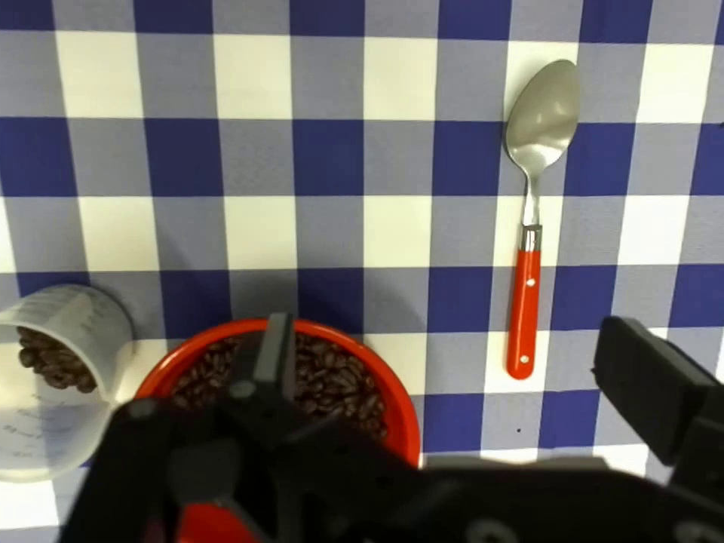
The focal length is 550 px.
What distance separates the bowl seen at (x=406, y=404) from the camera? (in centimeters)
31.9 cm
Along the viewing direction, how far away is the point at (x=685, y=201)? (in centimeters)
35.5 cm
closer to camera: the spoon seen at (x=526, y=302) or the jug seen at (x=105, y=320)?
The jug
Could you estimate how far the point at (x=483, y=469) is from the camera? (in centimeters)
9.9 cm
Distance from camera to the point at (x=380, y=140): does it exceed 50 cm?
No
